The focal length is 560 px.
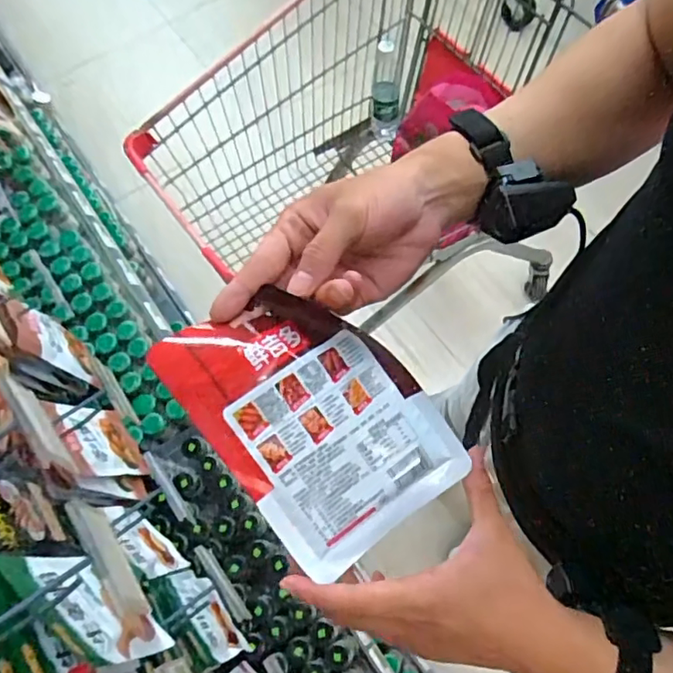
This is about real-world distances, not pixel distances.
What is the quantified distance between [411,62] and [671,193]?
0.905 meters

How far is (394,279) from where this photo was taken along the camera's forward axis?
0.386 metres

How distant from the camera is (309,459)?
34.9cm

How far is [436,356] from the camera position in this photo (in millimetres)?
1562

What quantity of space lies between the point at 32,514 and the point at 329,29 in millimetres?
912

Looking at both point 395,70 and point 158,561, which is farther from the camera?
point 395,70

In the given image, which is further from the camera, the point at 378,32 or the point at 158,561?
the point at 378,32

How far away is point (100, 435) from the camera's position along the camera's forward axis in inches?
34.00

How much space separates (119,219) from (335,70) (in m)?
0.699

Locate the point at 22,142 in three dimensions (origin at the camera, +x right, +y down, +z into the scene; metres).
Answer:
(-0.635, -0.397, 1.284)

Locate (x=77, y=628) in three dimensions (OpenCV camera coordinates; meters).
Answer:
(-0.216, 0.250, 0.504)

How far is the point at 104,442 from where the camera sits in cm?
86.0

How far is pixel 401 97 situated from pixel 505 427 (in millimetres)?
949

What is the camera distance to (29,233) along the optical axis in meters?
1.199

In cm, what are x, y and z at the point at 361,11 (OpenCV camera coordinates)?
(5.4, -59.5, 105.8)

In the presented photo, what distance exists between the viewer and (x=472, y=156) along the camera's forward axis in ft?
1.253

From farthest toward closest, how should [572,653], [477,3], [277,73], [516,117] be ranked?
[277,73] → [477,3] → [516,117] → [572,653]

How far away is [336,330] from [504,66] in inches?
31.86

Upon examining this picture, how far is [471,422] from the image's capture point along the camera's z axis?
2.257 ft

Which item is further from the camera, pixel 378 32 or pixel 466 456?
pixel 378 32

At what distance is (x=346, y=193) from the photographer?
0.355m

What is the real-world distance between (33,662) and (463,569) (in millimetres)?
366

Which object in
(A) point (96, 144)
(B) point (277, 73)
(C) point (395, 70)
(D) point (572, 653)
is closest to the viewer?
(D) point (572, 653)
